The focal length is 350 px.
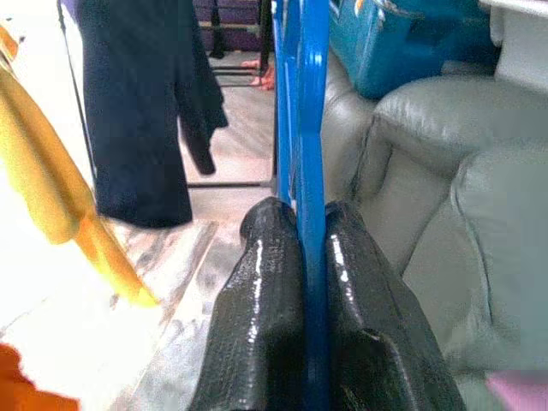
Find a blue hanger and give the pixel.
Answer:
[308, 102]

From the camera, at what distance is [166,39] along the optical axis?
1.387ft

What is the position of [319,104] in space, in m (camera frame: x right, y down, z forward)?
(0.011, -0.022, 0.080)

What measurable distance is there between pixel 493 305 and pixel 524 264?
0.169ft

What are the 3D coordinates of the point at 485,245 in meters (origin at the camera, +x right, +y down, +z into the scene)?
(0.229, 0.047, 0.375)

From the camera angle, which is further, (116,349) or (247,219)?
(116,349)

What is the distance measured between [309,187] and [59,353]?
885 millimetres

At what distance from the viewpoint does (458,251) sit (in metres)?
0.414

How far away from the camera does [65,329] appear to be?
786 millimetres

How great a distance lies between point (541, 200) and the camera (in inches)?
14.36

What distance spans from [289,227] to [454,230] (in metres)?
0.414

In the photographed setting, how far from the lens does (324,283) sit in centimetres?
7.0

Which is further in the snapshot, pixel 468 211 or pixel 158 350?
pixel 158 350

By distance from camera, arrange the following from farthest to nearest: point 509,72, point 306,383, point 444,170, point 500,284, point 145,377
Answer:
point 145,377
point 509,72
point 444,170
point 500,284
point 306,383

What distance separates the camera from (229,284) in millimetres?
65

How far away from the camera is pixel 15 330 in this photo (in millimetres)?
779

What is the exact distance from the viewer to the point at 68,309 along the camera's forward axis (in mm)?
818

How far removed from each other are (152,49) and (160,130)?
105mm
